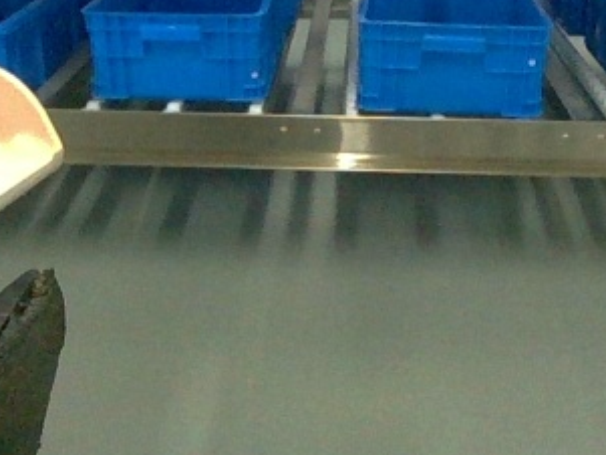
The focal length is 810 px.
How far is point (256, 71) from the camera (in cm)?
143.2
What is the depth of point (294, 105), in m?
1.409
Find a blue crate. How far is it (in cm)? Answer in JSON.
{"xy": [453, 39], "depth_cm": 134.6}
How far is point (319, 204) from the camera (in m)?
1.779
